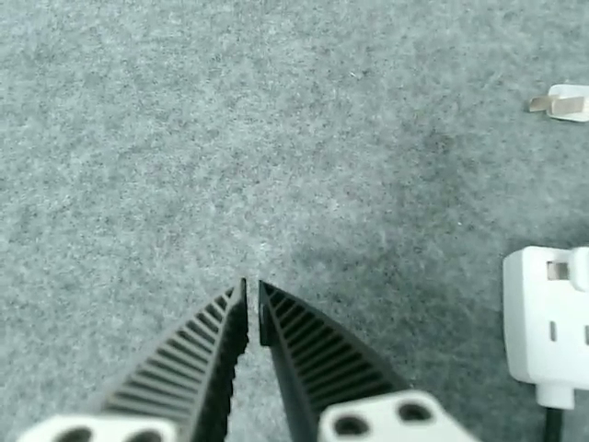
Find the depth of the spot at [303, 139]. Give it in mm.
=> Somewhere near 162 millimetres.
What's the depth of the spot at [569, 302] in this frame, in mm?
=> The depth is 137 millimetres.
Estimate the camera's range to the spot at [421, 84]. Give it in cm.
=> The spot at [421, 84] sits about 15.9 centimetres away.
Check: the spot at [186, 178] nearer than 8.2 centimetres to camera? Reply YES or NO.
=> NO
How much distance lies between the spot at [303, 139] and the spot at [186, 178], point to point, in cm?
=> Straight line: 4.8 centimetres.
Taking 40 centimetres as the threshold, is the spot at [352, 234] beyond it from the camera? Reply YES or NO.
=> NO
